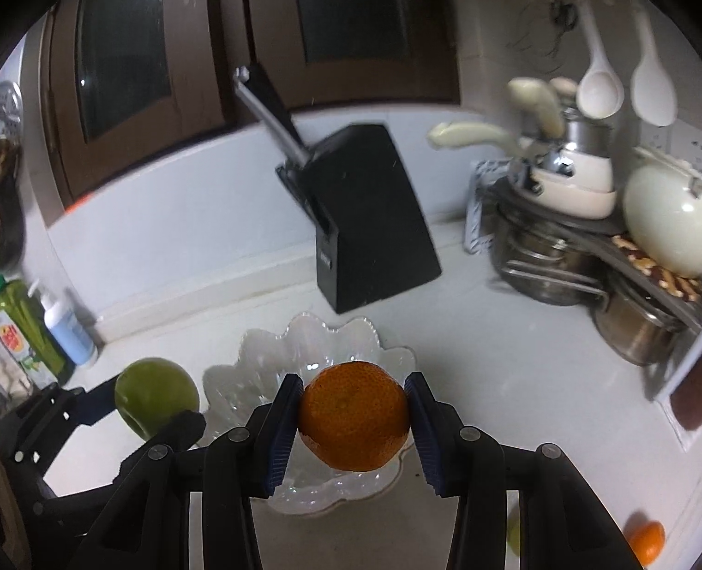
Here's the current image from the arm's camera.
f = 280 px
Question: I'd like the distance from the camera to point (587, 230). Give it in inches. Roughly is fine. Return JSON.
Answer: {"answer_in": 10}

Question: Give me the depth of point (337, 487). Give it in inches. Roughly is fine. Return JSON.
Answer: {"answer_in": 6}

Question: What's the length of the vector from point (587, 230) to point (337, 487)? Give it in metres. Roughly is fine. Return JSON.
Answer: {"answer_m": 0.37}

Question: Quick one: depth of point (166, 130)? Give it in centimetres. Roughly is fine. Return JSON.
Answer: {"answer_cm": 30}

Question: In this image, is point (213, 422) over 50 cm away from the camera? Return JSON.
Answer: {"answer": false}

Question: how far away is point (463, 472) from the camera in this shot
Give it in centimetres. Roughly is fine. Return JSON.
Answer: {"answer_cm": 6}

